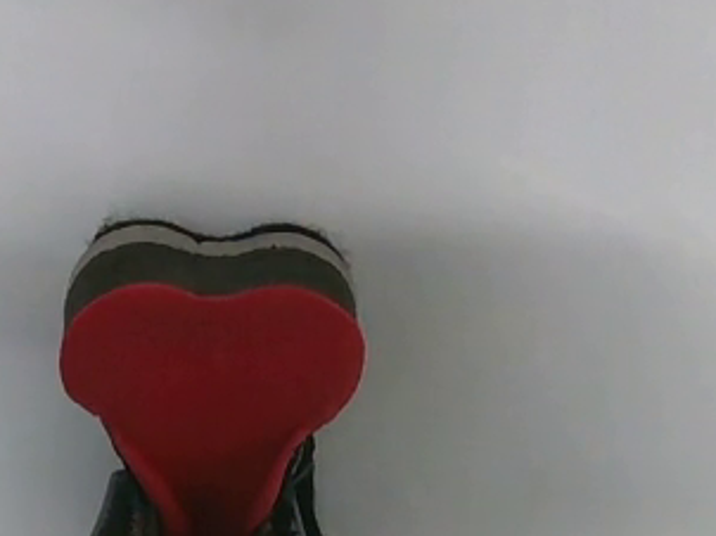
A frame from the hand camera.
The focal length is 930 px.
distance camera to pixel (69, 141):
12.2 centimeters
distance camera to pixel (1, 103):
11.8 centimeters
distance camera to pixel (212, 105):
12.1 centimeters
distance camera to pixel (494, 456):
14.9 centimeters
